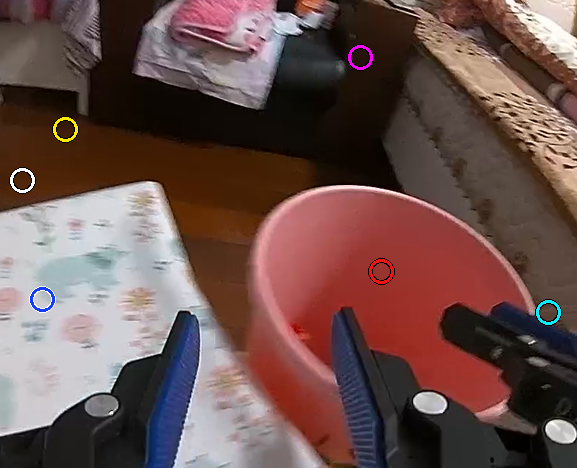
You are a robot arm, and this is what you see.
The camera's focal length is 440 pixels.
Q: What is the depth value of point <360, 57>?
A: Estimated at 118.0 centimeters.
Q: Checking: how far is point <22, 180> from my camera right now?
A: 105.7 centimeters, roughly.
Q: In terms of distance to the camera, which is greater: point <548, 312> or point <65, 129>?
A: Point <65, 129> is the farther one.
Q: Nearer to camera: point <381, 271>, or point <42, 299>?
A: Point <42, 299> is closer.
